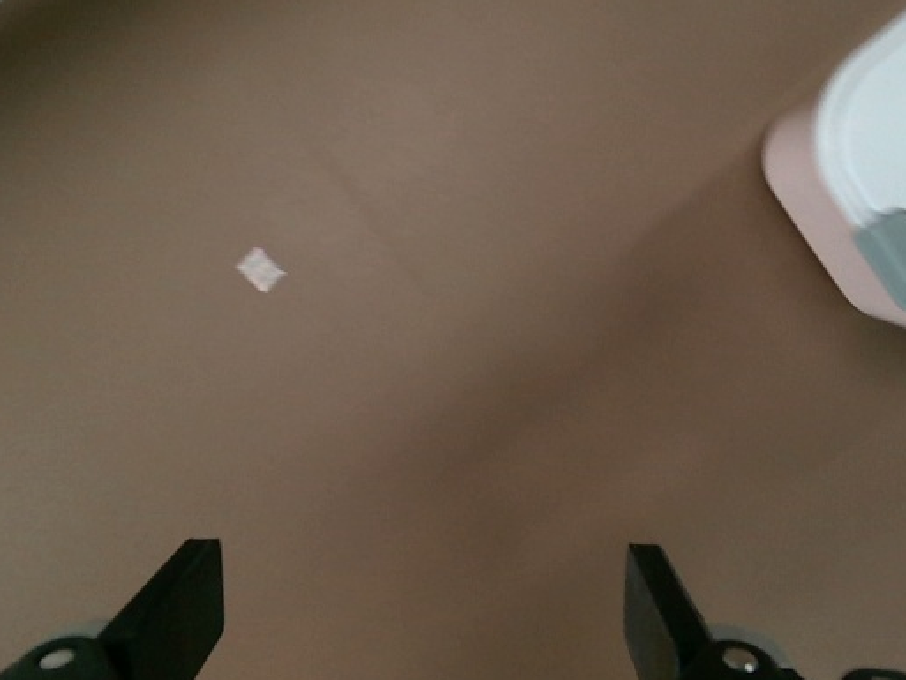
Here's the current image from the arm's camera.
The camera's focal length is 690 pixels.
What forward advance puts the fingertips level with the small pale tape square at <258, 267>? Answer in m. About 0.368 meters.
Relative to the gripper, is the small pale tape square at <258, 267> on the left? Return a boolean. True
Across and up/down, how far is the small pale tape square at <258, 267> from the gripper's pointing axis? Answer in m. Left 0.153 meters, then up 0.056 meters.
